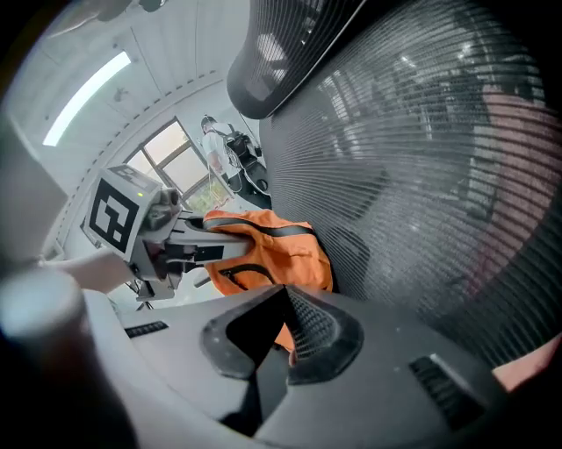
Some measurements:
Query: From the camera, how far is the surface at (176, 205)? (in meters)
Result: approx. 0.151 m
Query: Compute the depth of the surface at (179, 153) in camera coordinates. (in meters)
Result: approx. 2.208 m
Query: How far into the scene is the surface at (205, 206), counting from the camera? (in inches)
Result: approx. 110.5 in
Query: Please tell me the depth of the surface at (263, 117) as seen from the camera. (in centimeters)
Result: approx. 24.6 cm
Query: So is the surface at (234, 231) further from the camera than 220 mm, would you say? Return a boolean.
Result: false
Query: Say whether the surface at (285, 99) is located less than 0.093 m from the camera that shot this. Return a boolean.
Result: false
